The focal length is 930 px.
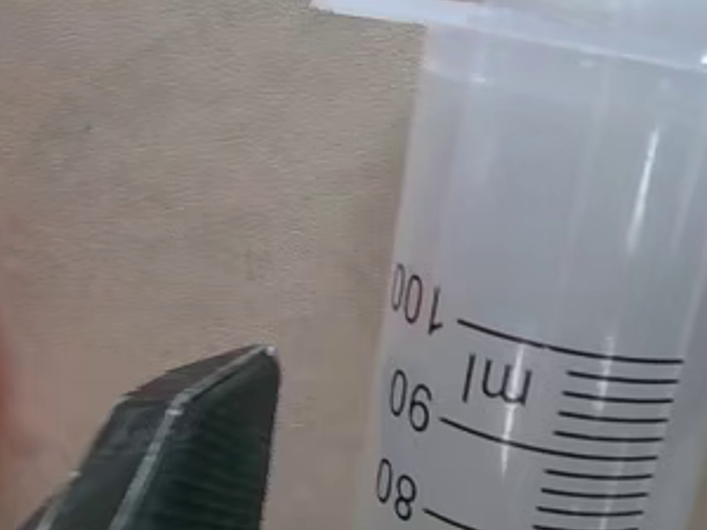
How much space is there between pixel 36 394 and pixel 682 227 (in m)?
0.091

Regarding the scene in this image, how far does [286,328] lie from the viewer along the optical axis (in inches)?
4.68

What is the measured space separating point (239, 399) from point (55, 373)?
5.0 cm

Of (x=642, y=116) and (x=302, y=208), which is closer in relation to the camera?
(x=642, y=116)

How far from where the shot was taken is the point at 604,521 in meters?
0.089

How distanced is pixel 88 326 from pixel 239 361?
4.1 centimetres

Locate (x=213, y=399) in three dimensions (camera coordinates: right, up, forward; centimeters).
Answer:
(-1.2, -1.2, 8.5)

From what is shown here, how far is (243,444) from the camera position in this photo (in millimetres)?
90

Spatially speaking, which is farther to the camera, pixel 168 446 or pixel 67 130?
pixel 67 130

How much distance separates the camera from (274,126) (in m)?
0.115

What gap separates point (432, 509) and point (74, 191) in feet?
0.210

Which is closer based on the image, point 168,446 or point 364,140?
point 168,446

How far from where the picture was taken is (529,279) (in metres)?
0.084

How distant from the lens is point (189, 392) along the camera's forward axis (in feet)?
0.276

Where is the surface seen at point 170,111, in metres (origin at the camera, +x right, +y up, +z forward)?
(-0.022, 0.019, 0.119)

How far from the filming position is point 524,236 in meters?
0.083

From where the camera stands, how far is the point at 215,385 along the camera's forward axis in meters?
0.087

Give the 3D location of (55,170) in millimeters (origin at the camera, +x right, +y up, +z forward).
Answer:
(-38, 12, 125)

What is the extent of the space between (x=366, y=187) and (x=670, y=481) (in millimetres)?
49

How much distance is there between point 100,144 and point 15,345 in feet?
0.102

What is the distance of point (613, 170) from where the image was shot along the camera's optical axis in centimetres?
8.0
